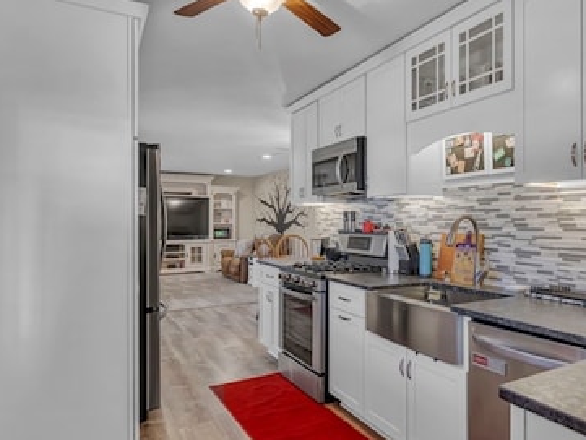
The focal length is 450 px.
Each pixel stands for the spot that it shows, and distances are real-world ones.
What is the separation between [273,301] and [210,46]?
2.07 m

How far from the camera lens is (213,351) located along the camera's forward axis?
15.0 feet

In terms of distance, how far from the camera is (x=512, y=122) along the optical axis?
2.06 meters

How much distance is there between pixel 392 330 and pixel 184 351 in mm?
2816

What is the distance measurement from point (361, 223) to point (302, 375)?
1402mm

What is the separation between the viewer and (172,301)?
24.3 ft

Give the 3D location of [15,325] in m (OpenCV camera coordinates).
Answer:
(-1.19, 0.48, 2.28)

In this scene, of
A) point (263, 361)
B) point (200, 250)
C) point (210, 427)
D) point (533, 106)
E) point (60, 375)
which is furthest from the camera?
point (200, 250)

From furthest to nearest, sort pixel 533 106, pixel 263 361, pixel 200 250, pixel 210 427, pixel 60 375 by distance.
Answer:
pixel 200 250
pixel 263 361
pixel 210 427
pixel 60 375
pixel 533 106

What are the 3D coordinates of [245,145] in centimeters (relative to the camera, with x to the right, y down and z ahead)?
(-62, -109, 703)

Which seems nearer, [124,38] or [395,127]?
[124,38]

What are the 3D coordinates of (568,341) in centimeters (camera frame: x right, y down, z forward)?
(91, 40, 134)

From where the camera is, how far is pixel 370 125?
10.6 ft

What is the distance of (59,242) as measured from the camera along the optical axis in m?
2.35

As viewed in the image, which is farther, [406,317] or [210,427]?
[210,427]

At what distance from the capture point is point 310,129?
4.18 metres

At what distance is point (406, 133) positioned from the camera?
2.87 meters

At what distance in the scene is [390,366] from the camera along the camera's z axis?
2.38 meters

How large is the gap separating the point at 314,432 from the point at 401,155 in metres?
1.81

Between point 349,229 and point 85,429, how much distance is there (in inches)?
97.8

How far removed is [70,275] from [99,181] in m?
0.46

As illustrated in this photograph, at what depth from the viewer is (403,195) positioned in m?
2.99

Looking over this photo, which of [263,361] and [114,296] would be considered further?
[263,361]
